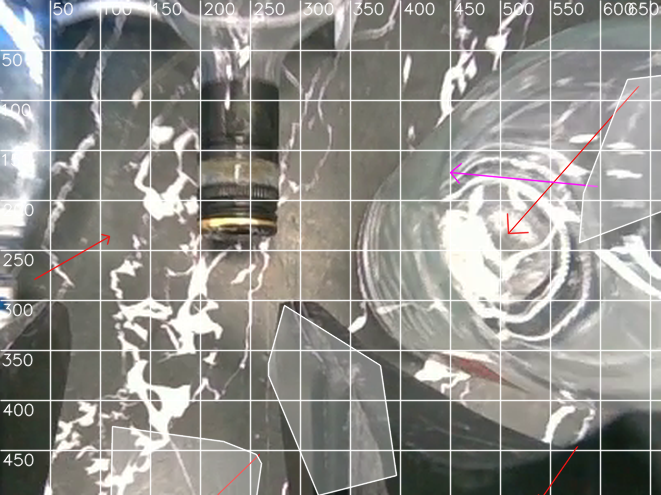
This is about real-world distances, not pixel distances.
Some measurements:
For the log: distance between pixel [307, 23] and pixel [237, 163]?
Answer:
6.4 centimeters.
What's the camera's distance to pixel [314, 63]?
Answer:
30.6 centimeters.
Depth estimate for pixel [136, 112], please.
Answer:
29.6 centimeters.
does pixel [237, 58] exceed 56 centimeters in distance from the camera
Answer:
No.
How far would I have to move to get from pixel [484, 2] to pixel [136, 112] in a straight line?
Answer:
15.6 centimeters.
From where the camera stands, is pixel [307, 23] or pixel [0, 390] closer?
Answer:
Pixel [0, 390].
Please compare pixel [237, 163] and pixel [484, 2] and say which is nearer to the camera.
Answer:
Pixel [237, 163].
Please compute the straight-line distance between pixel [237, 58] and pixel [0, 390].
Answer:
17.3 centimeters.
